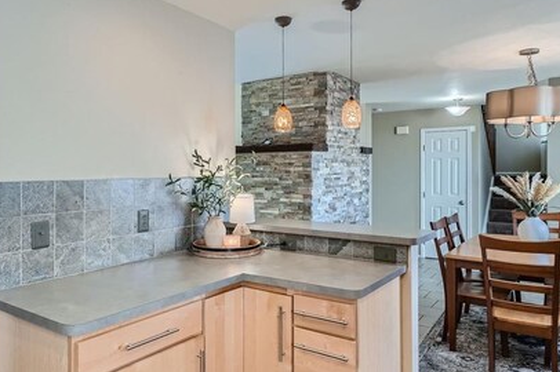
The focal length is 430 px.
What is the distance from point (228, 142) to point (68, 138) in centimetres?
121

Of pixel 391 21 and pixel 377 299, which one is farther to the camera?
pixel 391 21

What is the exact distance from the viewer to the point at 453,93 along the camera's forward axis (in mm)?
5874

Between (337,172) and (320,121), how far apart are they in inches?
24.6

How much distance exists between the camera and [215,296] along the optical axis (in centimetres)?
197

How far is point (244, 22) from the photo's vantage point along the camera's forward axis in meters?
2.97

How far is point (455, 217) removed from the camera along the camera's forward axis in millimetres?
4194

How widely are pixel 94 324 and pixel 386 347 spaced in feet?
4.40

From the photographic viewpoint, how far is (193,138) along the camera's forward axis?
9.13ft

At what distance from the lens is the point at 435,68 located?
14.5 feet

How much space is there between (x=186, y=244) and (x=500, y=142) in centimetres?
781

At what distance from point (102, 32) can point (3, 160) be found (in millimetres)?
864

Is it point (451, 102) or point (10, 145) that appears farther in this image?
point (451, 102)

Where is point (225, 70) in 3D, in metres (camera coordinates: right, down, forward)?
(-0.40, -0.83, 3.04)

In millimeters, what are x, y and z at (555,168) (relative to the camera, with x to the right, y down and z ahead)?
(3030, -199, 4974)

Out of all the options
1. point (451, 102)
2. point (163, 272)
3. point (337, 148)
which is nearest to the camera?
point (163, 272)

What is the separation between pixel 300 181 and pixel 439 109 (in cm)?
369

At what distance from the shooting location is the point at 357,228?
8.52 ft

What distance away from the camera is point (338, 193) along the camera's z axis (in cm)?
476

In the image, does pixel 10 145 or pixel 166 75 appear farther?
pixel 166 75

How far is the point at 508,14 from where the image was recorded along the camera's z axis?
9.80ft

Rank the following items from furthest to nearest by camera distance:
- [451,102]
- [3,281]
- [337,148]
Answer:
1. [451,102]
2. [337,148]
3. [3,281]

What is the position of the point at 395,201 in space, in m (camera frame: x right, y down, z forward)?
(1.90, 0.26, 7.33)
